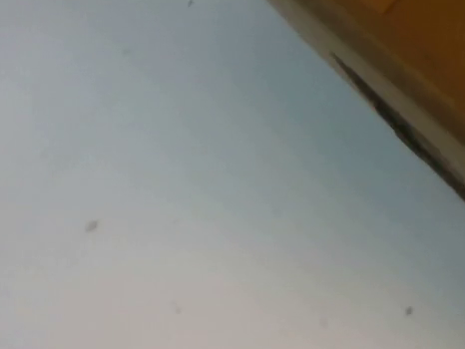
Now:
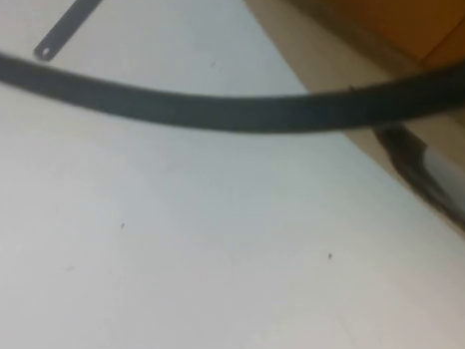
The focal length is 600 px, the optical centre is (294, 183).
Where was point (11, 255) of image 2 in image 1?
[44, 41]
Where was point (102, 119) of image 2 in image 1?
out of view
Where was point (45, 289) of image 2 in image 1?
[92, 76]
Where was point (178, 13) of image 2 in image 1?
out of view
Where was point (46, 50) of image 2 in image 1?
out of view
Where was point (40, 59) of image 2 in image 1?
out of view
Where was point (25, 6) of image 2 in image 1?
out of view
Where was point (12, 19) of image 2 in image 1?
out of view
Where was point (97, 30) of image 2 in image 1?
out of view
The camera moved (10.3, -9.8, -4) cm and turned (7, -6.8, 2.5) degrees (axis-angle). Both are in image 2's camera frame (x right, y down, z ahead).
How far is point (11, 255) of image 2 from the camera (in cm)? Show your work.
In image 1: (44, 41)
Lens distortion: small
Without the rotation = (44, 41) rotated by (-7, 6.8, -2.5) degrees = (124, 130)
Disparity in y = 130 - 255 = -125 px
Pixels from centre = 130 - 183 = -53 px
Depth = (focal length * move down - pixels from centre * move ahead) / disparity = (600 * (-9.8) - (-53) * (-4)) / (-125) = (-5880 - 212) / (-125) = -6092 / (-125) = 48.7 cm
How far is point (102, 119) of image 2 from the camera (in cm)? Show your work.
In image 1: out of view, so can't triangulate
Estimated depth: about 52.8 cm
